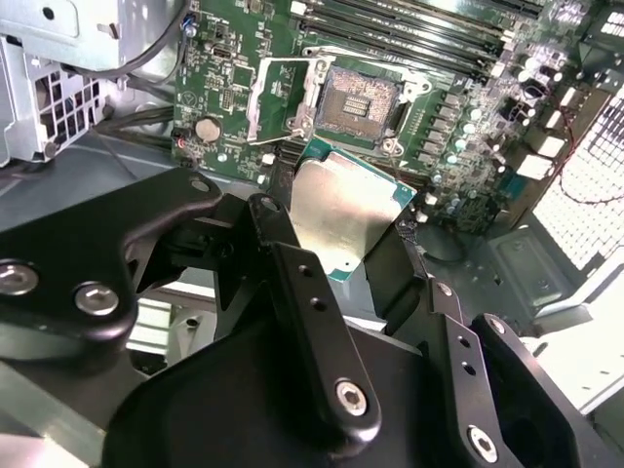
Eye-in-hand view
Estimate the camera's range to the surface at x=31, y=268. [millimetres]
61mm

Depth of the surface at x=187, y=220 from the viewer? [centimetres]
9.9cm

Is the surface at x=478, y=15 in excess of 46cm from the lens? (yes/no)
No

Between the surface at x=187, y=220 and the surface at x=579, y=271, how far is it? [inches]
10.6in

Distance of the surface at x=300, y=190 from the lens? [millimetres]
142mm

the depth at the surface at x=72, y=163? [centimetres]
30.8cm

